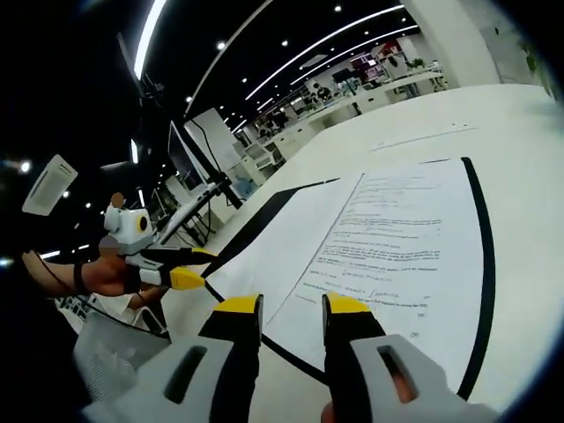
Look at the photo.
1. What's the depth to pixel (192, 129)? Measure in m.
3.844 m
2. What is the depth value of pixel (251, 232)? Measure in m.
0.422 m
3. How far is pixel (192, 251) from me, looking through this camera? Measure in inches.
11.2 in
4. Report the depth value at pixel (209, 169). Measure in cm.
65.7 cm
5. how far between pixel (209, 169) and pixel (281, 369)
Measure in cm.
68.6 cm
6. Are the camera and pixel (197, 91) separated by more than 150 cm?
yep
